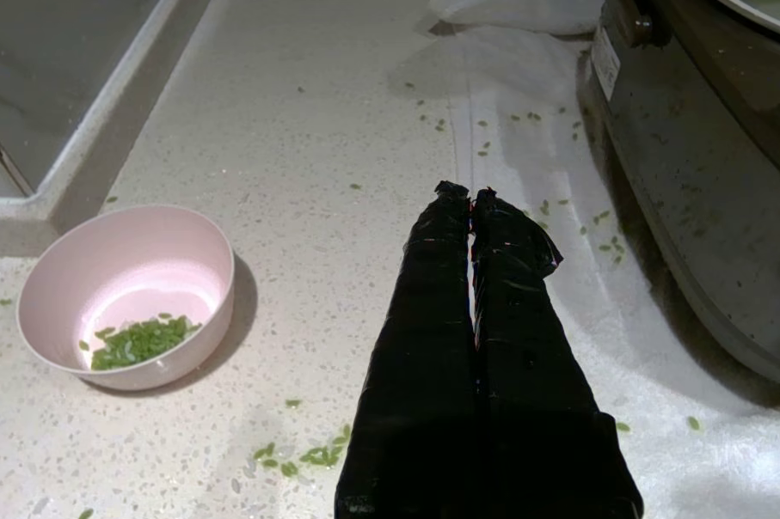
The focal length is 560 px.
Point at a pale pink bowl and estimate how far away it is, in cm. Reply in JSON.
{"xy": [139, 265], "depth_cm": 36.9}
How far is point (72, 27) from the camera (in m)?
0.396
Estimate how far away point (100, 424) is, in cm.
31.1
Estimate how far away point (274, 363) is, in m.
0.337
